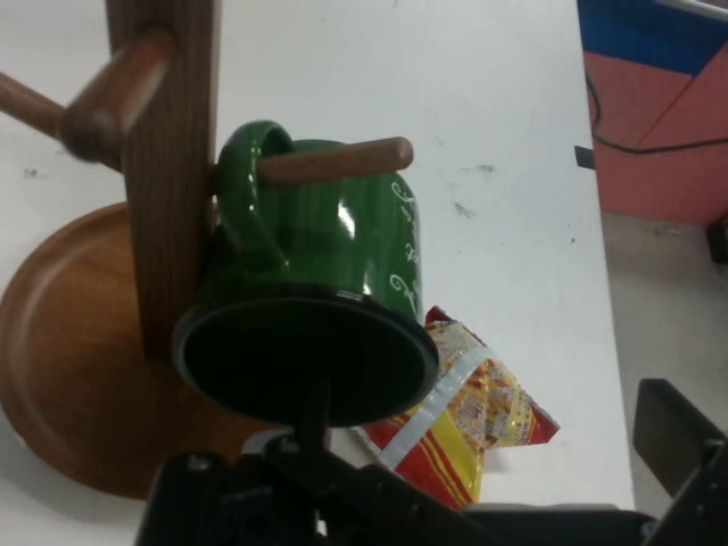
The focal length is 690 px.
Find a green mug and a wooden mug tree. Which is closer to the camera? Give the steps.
Green mug: at (309, 292), depth ≈ 20.6 cm
Wooden mug tree: at (94, 397), depth ≈ 30.0 cm
Depths: 20.6 < 30.0
Answer: green mug
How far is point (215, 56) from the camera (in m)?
0.17
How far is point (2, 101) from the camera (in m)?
0.19
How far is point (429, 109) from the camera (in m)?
0.46
